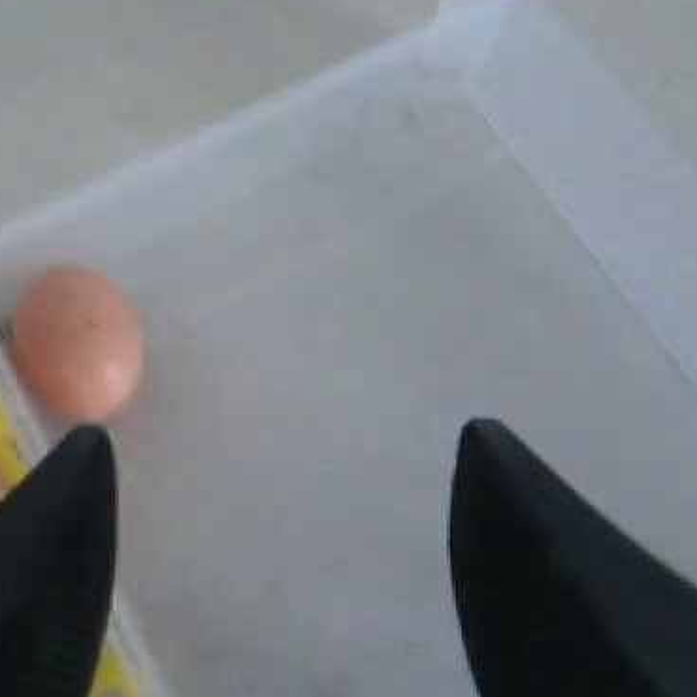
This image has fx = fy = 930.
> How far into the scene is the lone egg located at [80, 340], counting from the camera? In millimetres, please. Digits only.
308
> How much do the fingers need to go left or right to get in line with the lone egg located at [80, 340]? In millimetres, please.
left 65
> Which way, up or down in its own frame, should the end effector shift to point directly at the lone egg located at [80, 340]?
down
